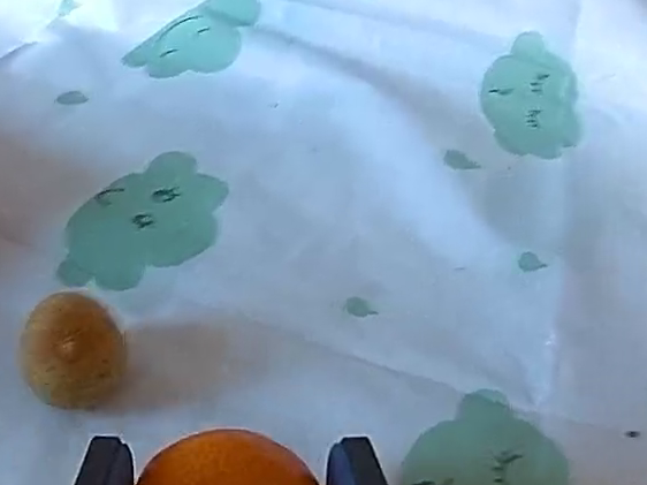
[request] To be centred horizontally in the shot, must the brown fruit at 73,347 move to the right or to the left?
[reply] right
[request] Is the width of the brown fruit at 73,347 under 0.012m? Return a boolean.
[reply] false
